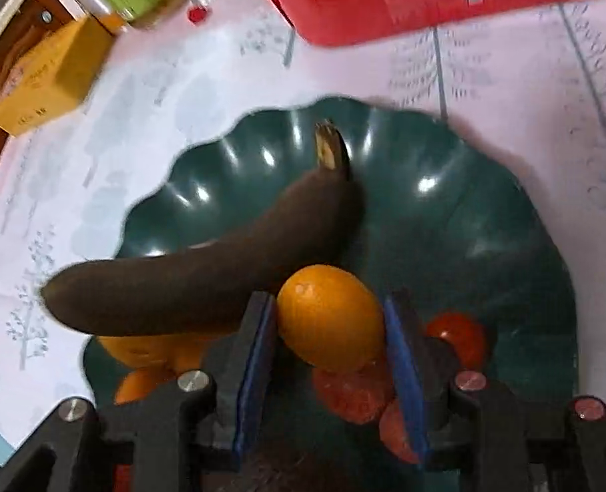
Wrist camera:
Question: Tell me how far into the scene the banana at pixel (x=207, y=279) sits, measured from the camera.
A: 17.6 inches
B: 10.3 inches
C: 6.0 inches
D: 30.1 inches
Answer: C

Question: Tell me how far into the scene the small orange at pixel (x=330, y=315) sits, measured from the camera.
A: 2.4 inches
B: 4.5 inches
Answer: B

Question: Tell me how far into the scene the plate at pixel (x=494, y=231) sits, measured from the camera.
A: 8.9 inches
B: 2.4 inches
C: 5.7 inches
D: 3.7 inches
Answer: C

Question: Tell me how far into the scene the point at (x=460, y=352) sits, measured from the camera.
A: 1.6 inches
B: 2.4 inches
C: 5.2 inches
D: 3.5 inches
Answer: C

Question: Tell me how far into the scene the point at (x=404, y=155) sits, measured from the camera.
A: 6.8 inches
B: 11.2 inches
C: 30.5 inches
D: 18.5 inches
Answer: A

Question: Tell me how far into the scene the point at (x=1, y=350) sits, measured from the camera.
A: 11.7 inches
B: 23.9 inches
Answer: A

